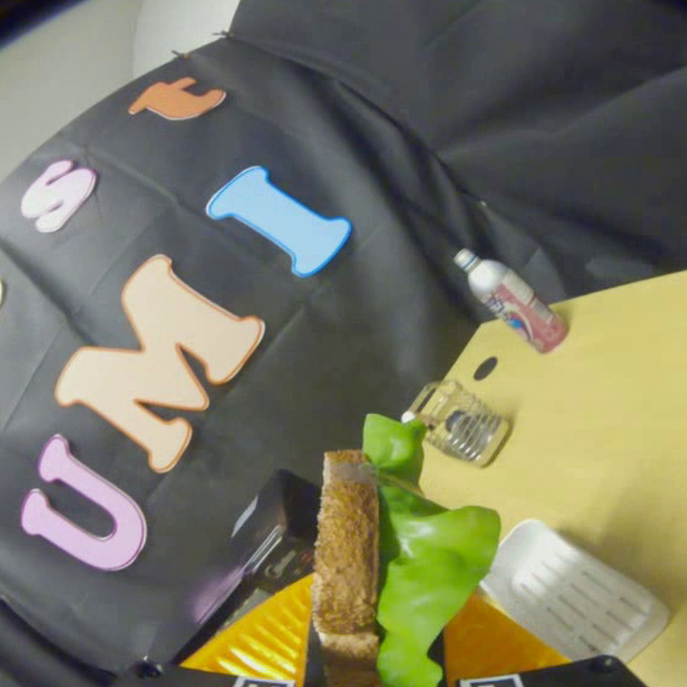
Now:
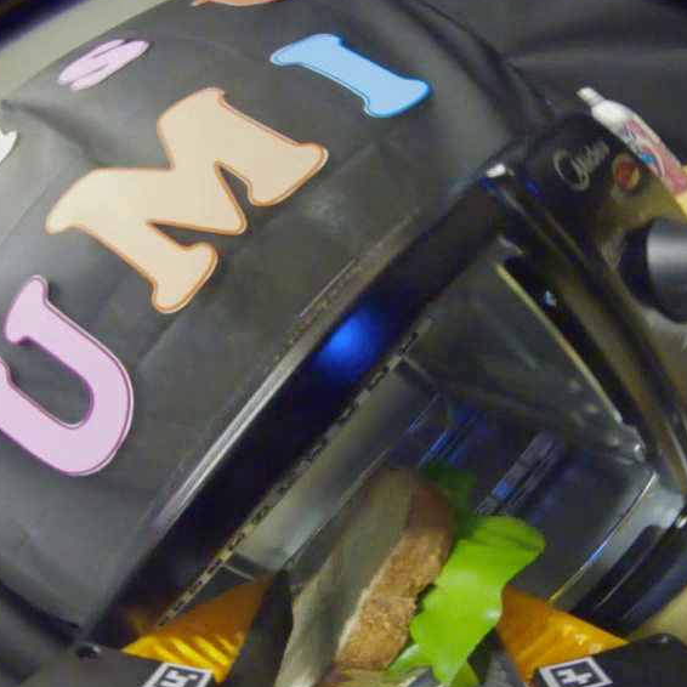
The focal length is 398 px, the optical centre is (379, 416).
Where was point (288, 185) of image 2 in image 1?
[236, 362]
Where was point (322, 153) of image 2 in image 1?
[260, 326]
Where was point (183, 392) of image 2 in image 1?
[182, 521]
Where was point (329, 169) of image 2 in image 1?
[267, 340]
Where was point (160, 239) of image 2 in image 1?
[147, 416]
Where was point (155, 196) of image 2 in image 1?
[136, 377]
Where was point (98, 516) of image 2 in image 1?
[128, 598]
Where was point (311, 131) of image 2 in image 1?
[249, 299]
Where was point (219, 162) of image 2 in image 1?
[178, 342]
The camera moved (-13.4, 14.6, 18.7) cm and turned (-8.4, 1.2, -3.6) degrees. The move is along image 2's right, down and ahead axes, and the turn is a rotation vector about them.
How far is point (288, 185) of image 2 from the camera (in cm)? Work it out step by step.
Same point in image 1: (236, 362)
Lens distortion: too large to triangulate
Depth ≈ 46.5 cm
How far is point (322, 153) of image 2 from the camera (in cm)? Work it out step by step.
Same point in image 1: (260, 326)
Lens distortion: too large to triangulate
Depth ≈ 46.3 cm
